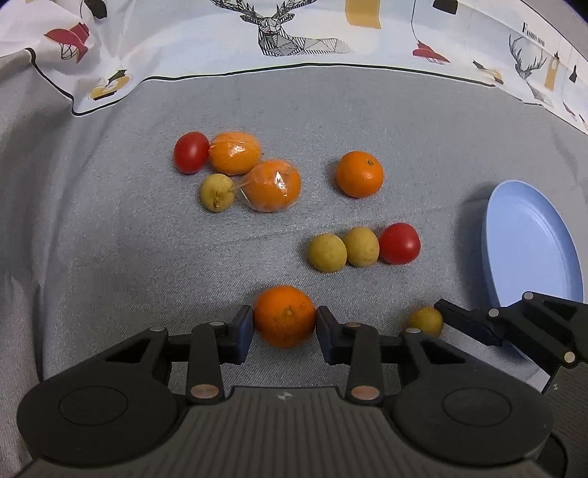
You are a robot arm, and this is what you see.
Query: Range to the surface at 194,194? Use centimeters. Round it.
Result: 21 cm
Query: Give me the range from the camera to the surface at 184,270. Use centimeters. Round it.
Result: 19 cm
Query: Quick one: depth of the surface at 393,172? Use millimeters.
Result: 235 mm
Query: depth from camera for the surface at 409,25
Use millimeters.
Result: 329 mm
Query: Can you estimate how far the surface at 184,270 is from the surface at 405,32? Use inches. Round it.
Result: 19 in
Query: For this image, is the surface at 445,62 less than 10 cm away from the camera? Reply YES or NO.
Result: NO
